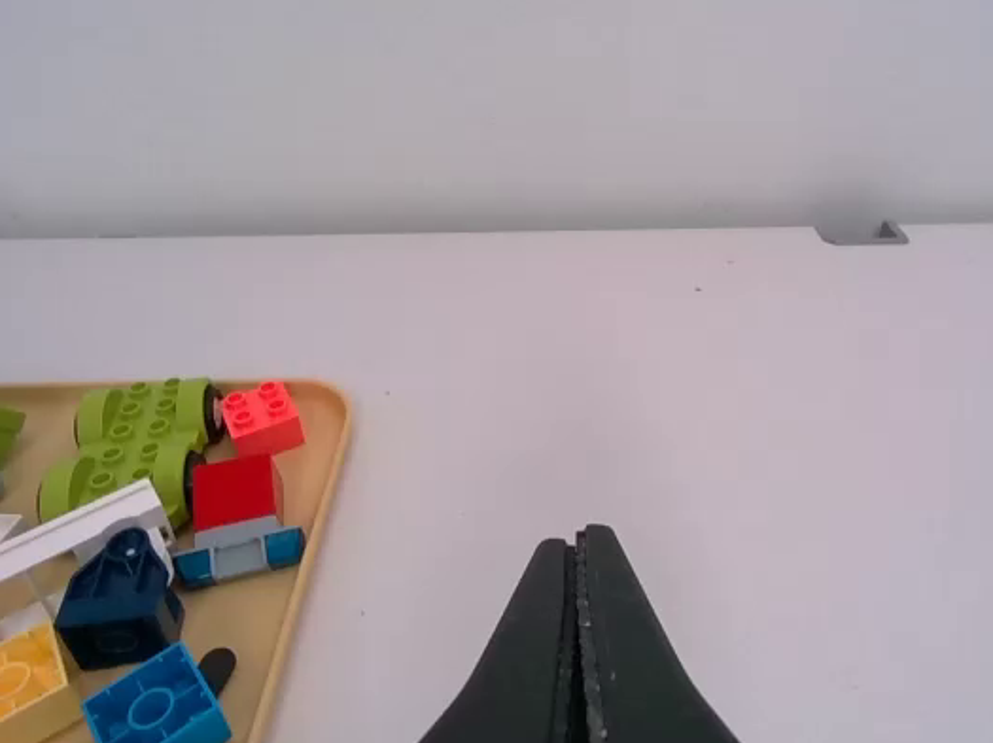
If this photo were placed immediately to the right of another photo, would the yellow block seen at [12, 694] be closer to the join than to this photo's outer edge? Yes.
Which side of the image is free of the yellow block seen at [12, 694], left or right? Right.
